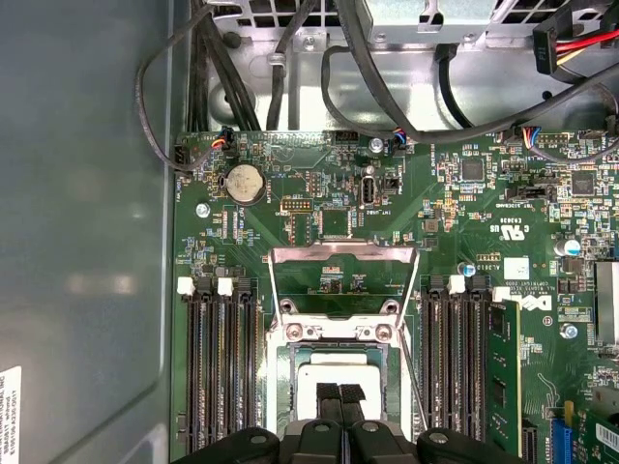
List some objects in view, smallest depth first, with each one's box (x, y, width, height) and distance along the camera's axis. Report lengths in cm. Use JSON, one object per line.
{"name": "black cable", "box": [336, 0, 283, 144], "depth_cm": 13.8}
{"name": "green motherboard", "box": [171, 131, 448, 331], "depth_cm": 17.4}
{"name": "black cable", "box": [529, 137, 90, 27], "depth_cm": 18.8}
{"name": "blue connector", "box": [551, 419, 22, 45], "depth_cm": 19.1}
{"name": "black RAM slot", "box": [471, 298, 16, 143], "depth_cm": 19.7}
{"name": "black RAM slot", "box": [459, 299, 14, 137], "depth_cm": 19.7}
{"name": "black RAM slot", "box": [448, 295, 15, 137], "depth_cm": 19.9}
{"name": "black RAM slot", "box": [430, 295, 15, 132], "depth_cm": 19.9}
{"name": "black RAM slot", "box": [437, 298, 16, 130], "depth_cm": 20.0}
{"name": "black RAM slot", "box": [421, 294, 13, 133], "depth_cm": 20.0}
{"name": "black cable", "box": [266, 0, 52, 130], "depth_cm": 20.2}
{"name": "black RAM slot", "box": [187, 297, 18, 155], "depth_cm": 20.4}
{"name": "black RAM slot", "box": [239, 289, 19, 138], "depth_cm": 20.4}
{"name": "black cable", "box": [434, 44, 39, 84], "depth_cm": 21.4}
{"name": "black cable", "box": [204, 15, 57, 115], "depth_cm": 22.0}

